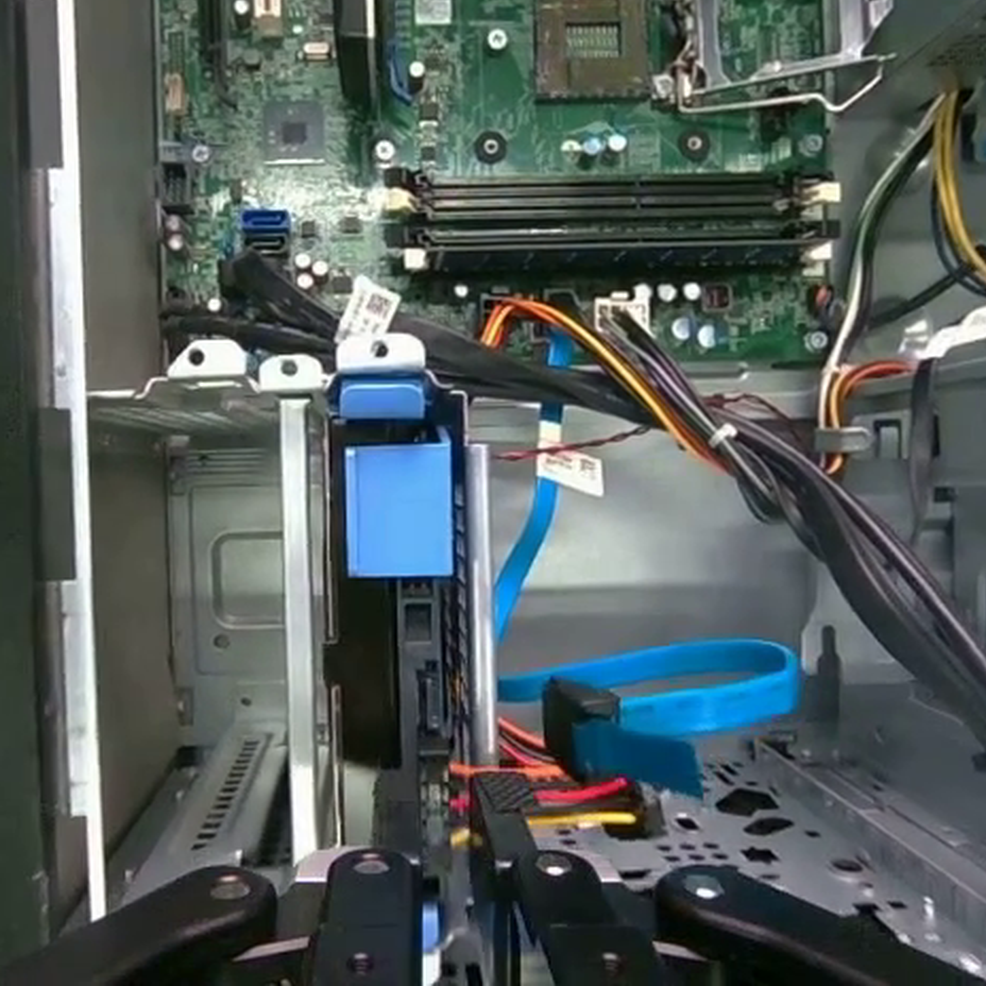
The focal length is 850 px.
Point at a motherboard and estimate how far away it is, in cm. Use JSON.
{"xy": [568, 94], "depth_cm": 30.6}
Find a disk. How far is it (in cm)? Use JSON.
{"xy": [402, 604], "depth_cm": 17.3}
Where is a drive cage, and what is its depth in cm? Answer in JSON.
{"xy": [298, 604], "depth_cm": 17.0}
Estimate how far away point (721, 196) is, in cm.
30.0
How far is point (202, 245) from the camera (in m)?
0.305
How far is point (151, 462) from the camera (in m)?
0.294
